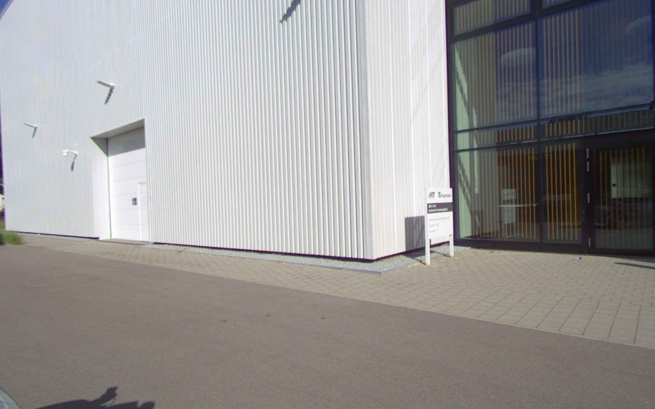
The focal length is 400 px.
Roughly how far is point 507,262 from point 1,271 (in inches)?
470

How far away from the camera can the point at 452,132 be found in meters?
10.7

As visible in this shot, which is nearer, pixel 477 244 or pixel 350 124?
pixel 350 124

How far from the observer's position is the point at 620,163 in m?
8.44

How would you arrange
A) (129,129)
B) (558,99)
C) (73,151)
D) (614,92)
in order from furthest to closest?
(73,151)
(129,129)
(558,99)
(614,92)

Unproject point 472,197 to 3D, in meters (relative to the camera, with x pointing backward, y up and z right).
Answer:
(-10.46, 0.17, 3.77)

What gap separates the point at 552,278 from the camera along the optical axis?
20.6 ft

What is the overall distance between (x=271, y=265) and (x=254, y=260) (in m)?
0.79

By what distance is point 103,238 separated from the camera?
679 inches

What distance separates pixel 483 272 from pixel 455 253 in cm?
181

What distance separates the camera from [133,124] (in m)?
14.4

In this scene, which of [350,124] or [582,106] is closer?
[350,124]

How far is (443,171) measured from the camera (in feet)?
34.0

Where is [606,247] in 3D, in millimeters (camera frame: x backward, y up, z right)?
(-8736, -898, 6020)

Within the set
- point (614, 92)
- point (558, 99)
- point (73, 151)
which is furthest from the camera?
point (73, 151)

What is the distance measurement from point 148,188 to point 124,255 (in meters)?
4.13

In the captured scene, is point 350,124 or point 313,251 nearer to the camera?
point 350,124

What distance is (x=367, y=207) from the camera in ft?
25.8

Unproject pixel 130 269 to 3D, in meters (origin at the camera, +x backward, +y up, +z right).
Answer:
(-8.93, -1.44, -4.47)

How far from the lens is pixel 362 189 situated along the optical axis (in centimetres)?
793

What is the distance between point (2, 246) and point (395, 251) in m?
17.7

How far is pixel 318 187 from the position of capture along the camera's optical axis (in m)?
8.66

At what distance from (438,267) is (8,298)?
766 cm
